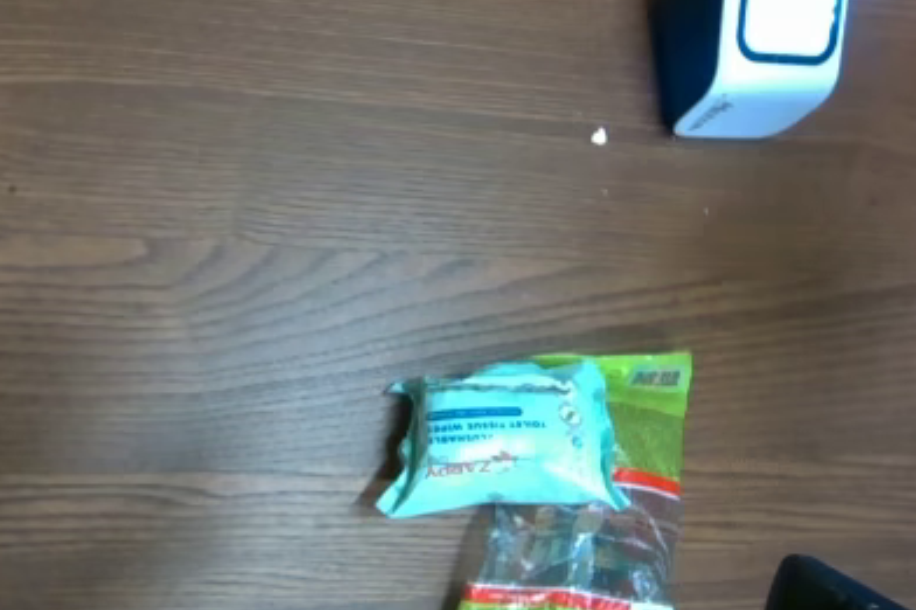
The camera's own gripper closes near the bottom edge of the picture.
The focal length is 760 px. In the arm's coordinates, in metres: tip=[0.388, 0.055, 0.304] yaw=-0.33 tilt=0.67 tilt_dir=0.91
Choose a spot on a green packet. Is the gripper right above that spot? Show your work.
Green packet: pixel (568, 587)
Where the gripper would land: (198, 493)
Error right in the picture ≈ 0.196 m
Error up in the picture ≈ -0.047 m
Picture right, in the arm's axes = (cos(yaw), sin(yaw)) = (cos(-0.33), sin(-0.33)) = (0.946, -0.324)
Picture up, in the arm's axes = (-sin(yaw), cos(yaw)) = (0.324, 0.946)
Move = error right × picture right + error up × picture up = 0.196 × (0.946, -0.324) + (-0.047) × (0.324, 0.946) = (0.170, -0.108) m
Goal = tip + move = (0.388, 0.055) + (0.170, -0.108) = (0.558, -0.053) m
Distance to move = √(0.170² + (-0.108)²) = 0.201 m
Lined up (within 0.02 m)? 0.201 ≥ 0.02, so no
